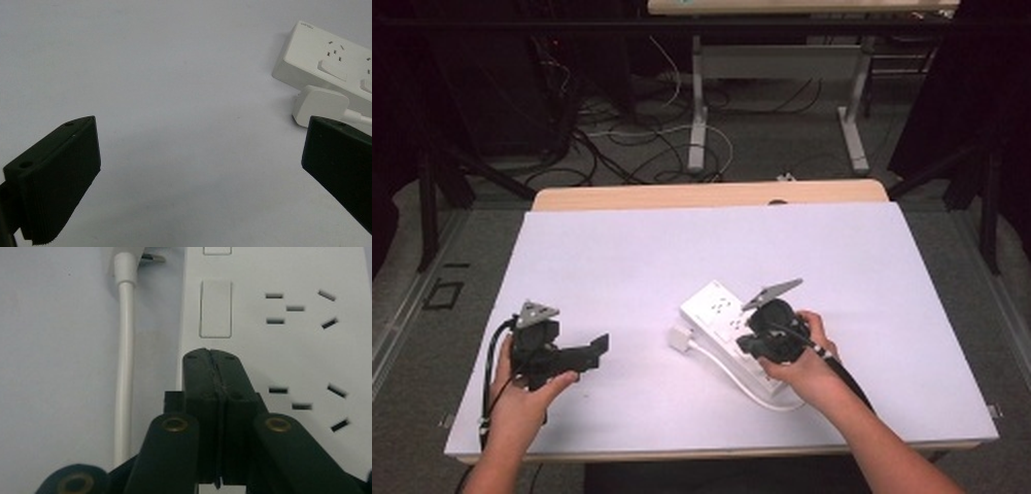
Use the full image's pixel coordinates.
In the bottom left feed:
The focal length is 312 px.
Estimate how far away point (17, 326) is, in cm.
17.7
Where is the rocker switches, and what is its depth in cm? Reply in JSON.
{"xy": [216, 309], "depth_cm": 13.9}
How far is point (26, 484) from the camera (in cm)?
14.7
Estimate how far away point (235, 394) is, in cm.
7.7
